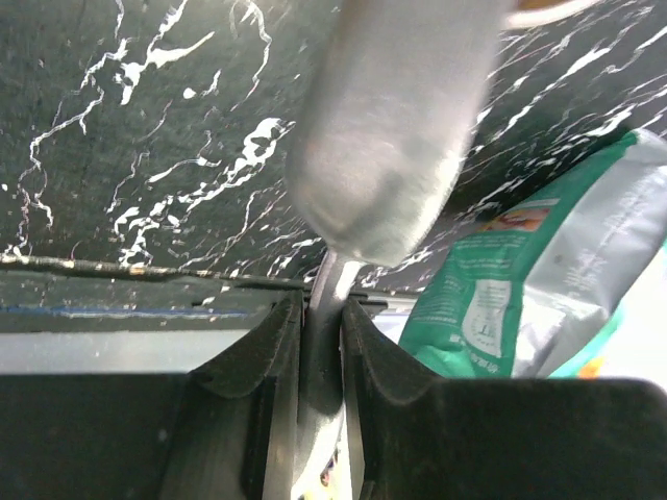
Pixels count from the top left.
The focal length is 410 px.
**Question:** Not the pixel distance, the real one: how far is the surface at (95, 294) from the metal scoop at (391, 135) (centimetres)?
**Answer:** 38.9 centimetres

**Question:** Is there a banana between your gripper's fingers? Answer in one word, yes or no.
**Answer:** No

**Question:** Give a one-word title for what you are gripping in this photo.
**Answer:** Scoop

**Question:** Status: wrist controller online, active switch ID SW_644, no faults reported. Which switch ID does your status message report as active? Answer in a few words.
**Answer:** SW_644

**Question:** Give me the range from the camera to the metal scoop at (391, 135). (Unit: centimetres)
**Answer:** 11.4 centimetres

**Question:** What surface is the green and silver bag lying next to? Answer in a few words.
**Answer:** a black marble-patterned surface

